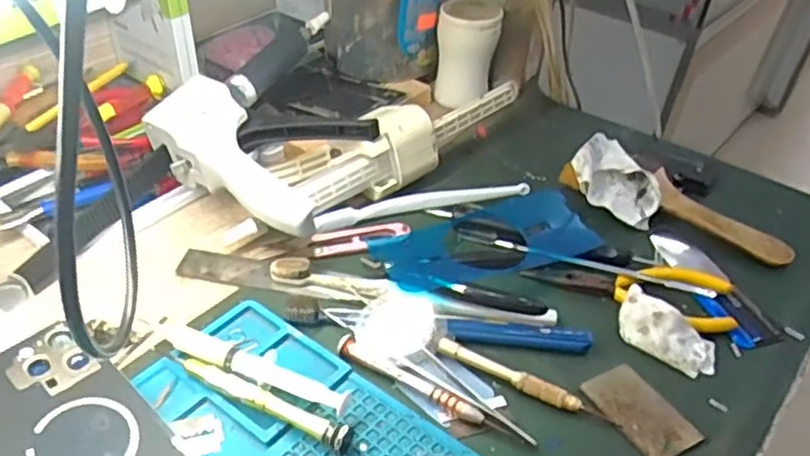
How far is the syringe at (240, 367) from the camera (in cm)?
38.9
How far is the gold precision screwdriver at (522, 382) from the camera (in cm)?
38.8
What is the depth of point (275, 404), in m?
0.366
